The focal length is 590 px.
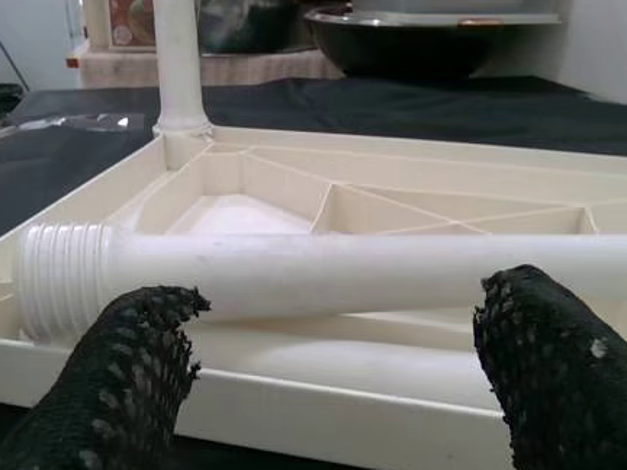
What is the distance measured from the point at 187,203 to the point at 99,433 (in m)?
0.326

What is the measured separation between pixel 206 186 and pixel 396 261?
0.760ft

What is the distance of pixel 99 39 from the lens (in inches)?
40.53

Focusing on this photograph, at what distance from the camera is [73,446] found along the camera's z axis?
59mm

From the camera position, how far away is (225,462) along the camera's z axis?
183mm

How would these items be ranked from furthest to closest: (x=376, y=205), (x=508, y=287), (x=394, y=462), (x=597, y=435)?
(x=376, y=205) → (x=394, y=462) → (x=508, y=287) → (x=597, y=435)

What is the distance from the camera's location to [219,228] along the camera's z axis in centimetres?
34.7

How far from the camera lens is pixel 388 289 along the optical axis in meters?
0.209

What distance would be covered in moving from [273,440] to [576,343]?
13.1 centimetres

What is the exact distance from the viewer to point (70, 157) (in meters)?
0.474

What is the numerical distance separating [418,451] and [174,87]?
0.360 m

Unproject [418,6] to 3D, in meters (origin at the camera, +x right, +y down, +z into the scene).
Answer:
(0.150, -0.328, 0.863)

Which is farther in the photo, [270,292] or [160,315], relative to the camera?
[270,292]

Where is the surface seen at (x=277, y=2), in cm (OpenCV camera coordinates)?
(-6.7, -42.9, 109.2)

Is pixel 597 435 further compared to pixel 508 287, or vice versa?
pixel 508 287

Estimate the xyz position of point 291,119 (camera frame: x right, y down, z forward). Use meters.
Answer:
(-0.025, -0.122, 0.624)

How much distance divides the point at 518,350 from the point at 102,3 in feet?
3.557

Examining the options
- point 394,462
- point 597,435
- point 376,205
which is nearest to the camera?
point 597,435

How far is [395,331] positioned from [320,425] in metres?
0.051

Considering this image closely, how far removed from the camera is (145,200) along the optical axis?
1.111ft

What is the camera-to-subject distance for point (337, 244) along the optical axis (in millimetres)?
210

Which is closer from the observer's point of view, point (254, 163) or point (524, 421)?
point (524, 421)

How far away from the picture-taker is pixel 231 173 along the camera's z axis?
41.4 cm
